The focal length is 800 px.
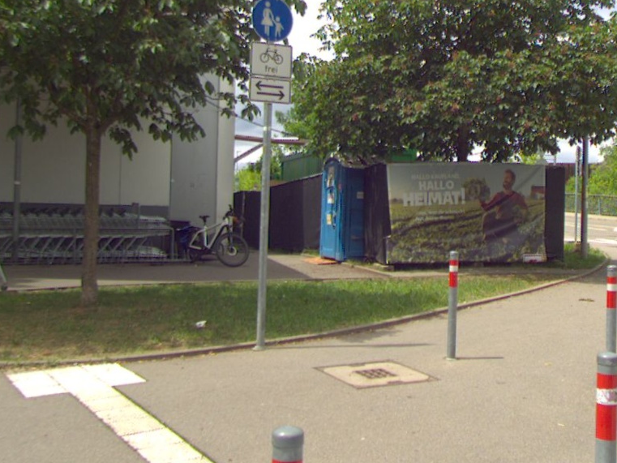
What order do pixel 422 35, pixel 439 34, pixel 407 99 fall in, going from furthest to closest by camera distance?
1. pixel 422 35
2. pixel 439 34
3. pixel 407 99

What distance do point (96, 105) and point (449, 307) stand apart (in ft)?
16.1

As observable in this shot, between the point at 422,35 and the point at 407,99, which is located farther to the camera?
the point at 422,35

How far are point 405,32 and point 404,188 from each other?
2.78m

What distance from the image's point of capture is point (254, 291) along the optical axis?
11604mm

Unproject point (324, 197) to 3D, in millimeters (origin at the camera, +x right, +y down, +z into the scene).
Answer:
(383, -737, 18092)

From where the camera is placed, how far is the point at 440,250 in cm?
1531

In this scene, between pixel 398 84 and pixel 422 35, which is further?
pixel 422 35

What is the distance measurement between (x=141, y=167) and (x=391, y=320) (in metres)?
12.5

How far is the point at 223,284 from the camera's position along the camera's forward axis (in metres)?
12.7

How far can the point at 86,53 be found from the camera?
8737 mm

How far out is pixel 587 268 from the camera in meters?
15.6

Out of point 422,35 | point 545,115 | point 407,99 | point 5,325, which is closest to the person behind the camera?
point 5,325

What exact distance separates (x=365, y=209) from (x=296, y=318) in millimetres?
8423

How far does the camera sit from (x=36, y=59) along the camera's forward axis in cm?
915

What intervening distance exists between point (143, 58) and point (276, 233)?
1493 cm

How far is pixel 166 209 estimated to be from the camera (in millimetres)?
20207

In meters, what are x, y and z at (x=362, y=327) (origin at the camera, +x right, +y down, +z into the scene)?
(0.57, 0.97, 8.43)

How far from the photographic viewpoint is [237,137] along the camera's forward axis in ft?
68.1

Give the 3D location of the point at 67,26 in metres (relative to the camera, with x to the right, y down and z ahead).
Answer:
(-2.62, -2.16, 8.88)

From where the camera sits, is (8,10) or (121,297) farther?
(121,297)

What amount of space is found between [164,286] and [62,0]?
18.1 feet

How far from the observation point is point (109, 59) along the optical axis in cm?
917
